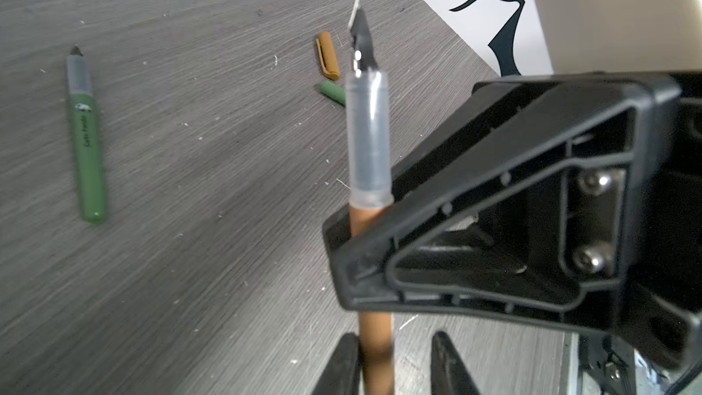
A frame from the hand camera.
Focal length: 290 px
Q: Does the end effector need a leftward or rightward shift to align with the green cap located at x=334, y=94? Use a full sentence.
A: For alignment with the green cap located at x=334, y=94, the direction of travel is left.
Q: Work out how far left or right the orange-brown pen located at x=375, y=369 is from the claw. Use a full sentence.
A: I need to move sideways to line up with the orange-brown pen located at x=375, y=369, and the move is 0.4 cm to the left.
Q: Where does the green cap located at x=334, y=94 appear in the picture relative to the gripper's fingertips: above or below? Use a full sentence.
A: The green cap located at x=334, y=94 appears above the gripper's fingertips in the picture.
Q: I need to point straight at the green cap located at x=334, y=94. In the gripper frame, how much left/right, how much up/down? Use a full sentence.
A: The alignment correction needed for the green cap located at x=334, y=94 in the gripper frame is 5.6 cm to the left and 2.9 cm up.
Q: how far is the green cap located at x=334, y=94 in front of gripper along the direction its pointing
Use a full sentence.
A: Along the tool axis, the green cap located at x=334, y=94 sits beyond the tool tip by 24.4 cm.
